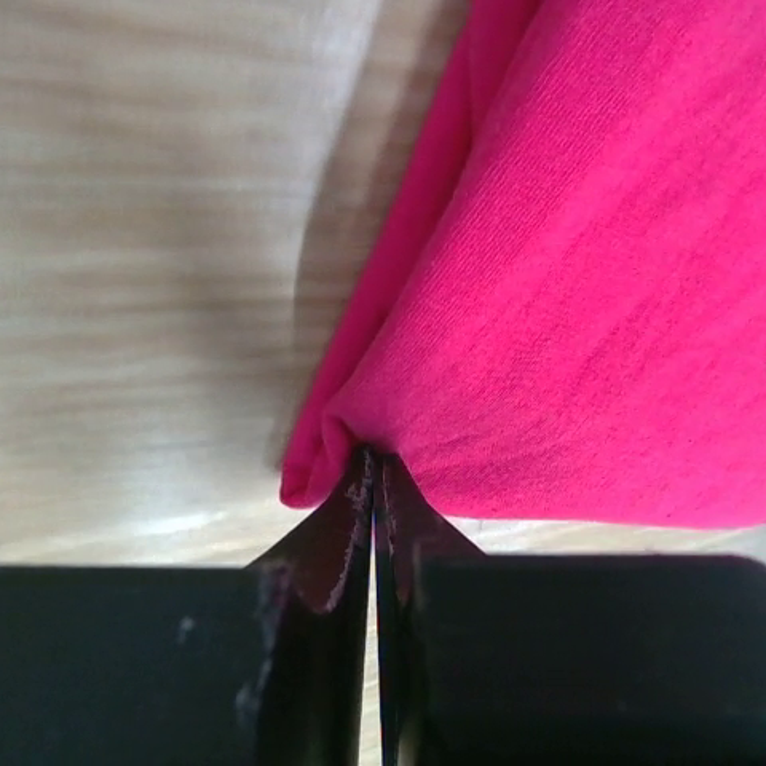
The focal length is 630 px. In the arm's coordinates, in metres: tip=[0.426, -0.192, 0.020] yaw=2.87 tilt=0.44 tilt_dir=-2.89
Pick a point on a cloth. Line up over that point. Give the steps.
Cloth: at (624, 307)
Where the gripper would land: (375, 461)
Gap right in the picture ≈ 0.061 m
Gap up in the picture ≈ 0.031 m
Picture right, in the arm's axes = (cos(yaw), sin(yaw)) = (cos(2.87), sin(2.87)) = (-0.963, 0.268)
Picture up, in the arm's axes = (-sin(yaw), cos(yaw)) = (-0.268, -0.963)
Move = gap right * picture right + gap up * picture up = 0.061 * (-0.963, 0.268) + 0.031 * (-0.268, -0.963) = (-0.067, -0.014) m
Target = tip + move = (0.426, -0.192) + (-0.067, -0.014) = (0.359, -0.206) m
Distance to move = sqrt((-0.067)^2 + (-0.014)^2) = 0.068 m
Lined up to begin with (within 0.02 m)? 0.068 >= 0.02, so no
